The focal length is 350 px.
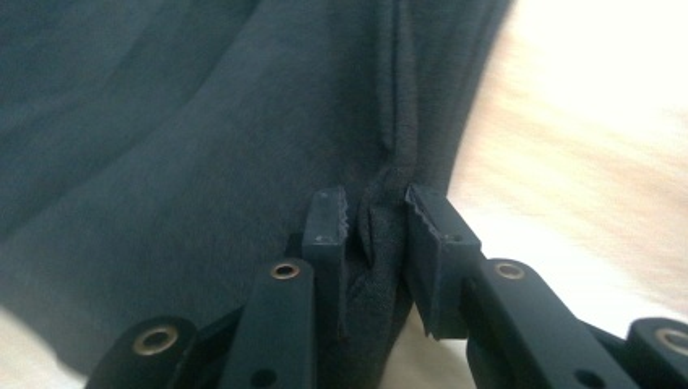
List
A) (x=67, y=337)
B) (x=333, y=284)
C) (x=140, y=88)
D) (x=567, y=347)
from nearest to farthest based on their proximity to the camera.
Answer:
1. (x=567, y=347)
2. (x=333, y=284)
3. (x=67, y=337)
4. (x=140, y=88)

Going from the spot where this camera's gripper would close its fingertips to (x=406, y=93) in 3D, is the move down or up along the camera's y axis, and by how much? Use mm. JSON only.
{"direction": "up", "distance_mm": 45}

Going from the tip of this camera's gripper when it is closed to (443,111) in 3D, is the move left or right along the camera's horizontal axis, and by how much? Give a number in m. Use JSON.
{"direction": "right", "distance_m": 0.029}

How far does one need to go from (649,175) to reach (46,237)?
0.748ft

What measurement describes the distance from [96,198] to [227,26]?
0.100 meters

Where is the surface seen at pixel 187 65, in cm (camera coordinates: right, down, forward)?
(-7.6, -6.2, 17.0)

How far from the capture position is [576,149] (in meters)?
0.132

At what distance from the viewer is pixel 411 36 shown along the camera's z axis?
0.148 metres

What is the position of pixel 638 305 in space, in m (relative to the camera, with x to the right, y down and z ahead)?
(0.097, 0.037, 0.115)

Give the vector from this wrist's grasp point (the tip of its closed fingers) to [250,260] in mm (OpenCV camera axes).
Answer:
(-41, 16, 8)

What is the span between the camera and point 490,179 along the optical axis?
0.416ft

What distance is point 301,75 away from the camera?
15.5 centimetres

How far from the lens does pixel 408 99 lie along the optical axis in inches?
5.22

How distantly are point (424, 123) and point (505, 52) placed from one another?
0.046 meters

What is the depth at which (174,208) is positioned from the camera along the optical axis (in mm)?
135

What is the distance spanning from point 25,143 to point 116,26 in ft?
0.238

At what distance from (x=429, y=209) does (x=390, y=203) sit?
0.093 feet

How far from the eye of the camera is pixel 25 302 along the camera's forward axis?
0.129 metres

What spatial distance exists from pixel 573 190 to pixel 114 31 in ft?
0.740

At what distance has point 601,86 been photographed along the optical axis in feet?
0.451

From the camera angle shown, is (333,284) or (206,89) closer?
(333,284)

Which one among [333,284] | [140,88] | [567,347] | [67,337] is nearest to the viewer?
[567,347]

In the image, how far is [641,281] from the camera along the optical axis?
0.117 metres

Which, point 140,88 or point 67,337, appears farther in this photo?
point 140,88

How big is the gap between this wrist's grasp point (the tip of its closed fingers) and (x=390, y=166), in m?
0.021

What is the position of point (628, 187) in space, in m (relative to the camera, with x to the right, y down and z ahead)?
(0.102, -0.002, 0.125)

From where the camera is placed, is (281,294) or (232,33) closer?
(281,294)
